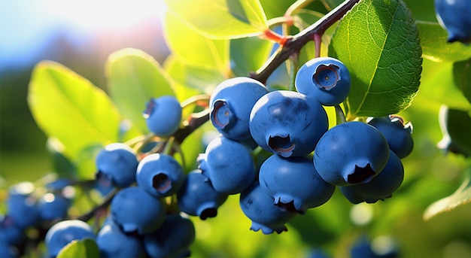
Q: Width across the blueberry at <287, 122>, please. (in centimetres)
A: 1.6 centimetres
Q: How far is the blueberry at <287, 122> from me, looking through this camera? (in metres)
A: 0.164 metres
